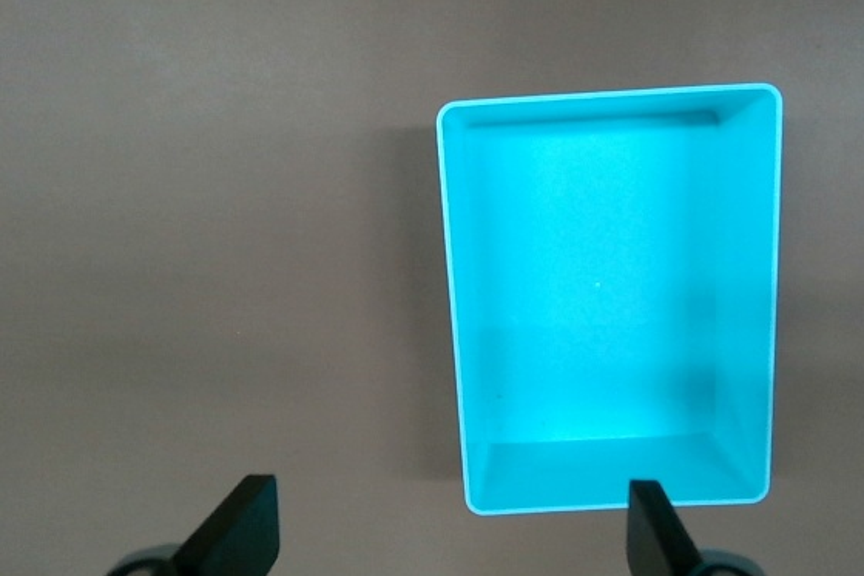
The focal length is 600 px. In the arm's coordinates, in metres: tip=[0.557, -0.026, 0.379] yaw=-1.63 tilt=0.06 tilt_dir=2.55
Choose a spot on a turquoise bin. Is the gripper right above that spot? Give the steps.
Turquoise bin: at (611, 216)
Going straight down, the gripper lands at: (495, 266)
Offset right in the picture: about 0.104 m
Offset up in the picture: about 0.044 m
Picture right, in the arm's axes = (cos(yaw), sin(yaw)) = (cos(-1.63), sin(-1.63)) = (-0.059, -0.998)
Picture up, in the arm's axes = (-sin(yaw), cos(yaw)) = (0.998, -0.059)
Move = offset right * picture right + offset up * picture up = 0.104 * (-0.059, -0.998) + 0.044 * (0.998, -0.059) = (0.038, -0.106) m
Goal = tip + move = (0.557, -0.026) + (0.038, -0.106) = (0.595, -0.132) m
Length of the move = sqrt(0.038^2 + (-0.106)^2) = 0.113 m
Lined up (within 0.02 m)? 0.113 >= 0.02, so no
